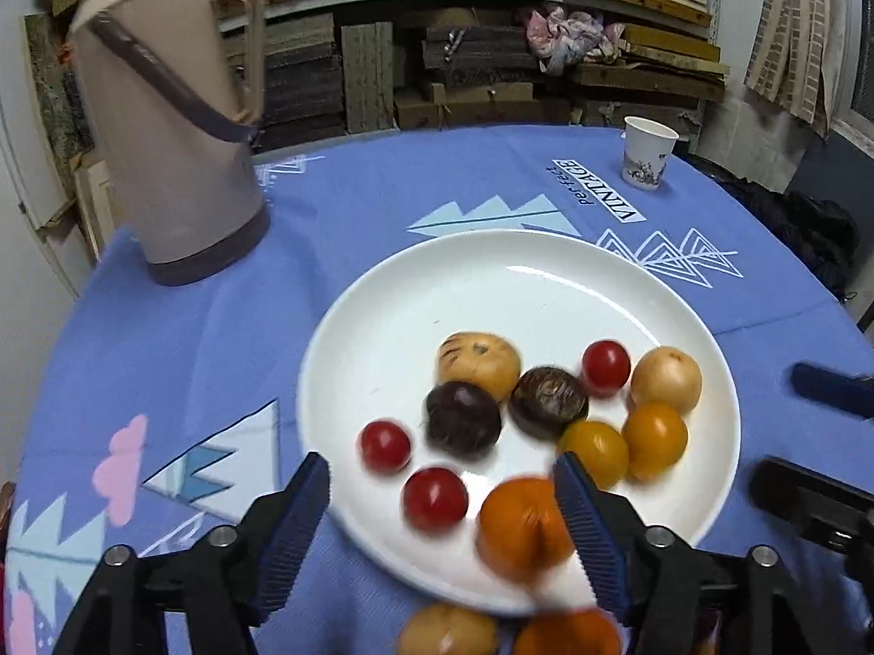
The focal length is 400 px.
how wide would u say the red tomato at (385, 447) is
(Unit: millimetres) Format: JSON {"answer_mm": 26}
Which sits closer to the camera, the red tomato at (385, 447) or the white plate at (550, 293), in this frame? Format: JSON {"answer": "red tomato"}
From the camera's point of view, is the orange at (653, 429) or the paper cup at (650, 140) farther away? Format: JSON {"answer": "paper cup"}
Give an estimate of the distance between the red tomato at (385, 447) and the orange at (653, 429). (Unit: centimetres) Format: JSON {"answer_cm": 13.3}
